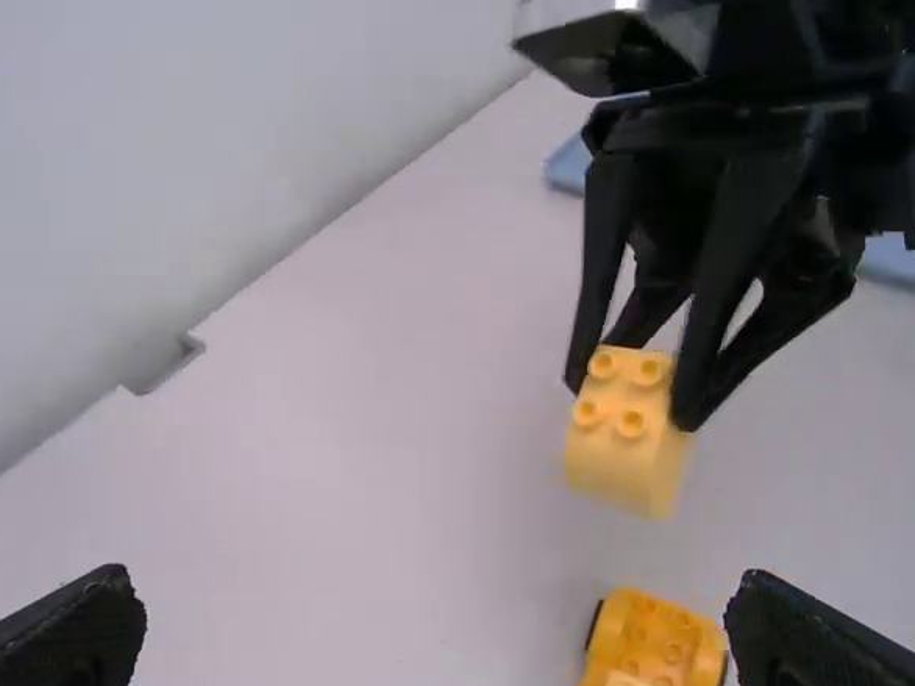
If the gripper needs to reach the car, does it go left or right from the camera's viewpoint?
right
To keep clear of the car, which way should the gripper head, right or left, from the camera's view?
left
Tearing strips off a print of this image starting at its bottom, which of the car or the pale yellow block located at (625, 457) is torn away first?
the car
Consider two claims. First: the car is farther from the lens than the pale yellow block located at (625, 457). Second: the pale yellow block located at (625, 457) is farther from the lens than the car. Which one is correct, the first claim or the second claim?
the first claim
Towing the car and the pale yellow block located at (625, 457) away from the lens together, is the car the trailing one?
no
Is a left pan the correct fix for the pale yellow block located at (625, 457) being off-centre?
no
